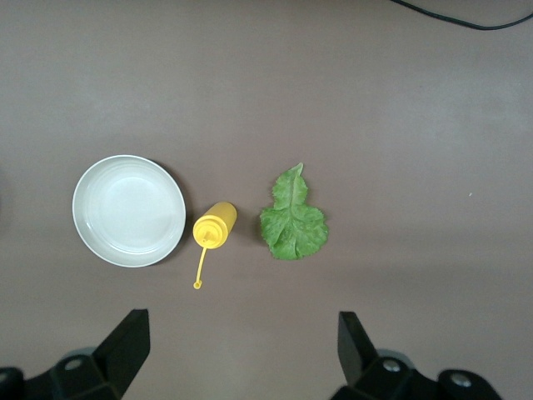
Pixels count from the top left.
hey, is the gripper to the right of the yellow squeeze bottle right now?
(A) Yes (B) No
A
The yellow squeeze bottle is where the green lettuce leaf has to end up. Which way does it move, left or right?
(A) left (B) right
A
